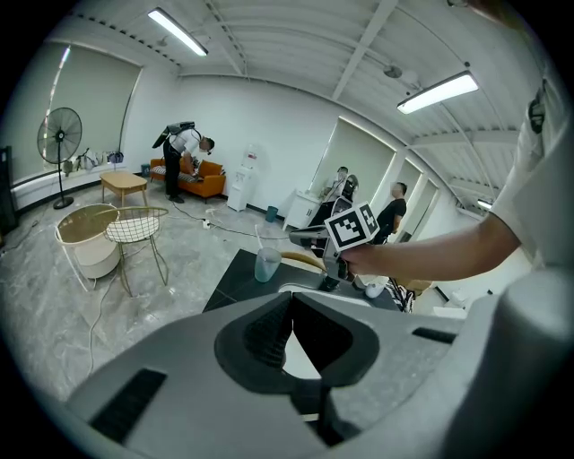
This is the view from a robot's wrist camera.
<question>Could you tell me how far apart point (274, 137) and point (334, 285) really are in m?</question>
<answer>2.76 meters.</answer>
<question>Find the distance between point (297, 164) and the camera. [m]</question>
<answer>2.55 meters.</answer>
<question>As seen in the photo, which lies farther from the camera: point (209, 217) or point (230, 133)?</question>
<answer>Point (230, 133).</answer>
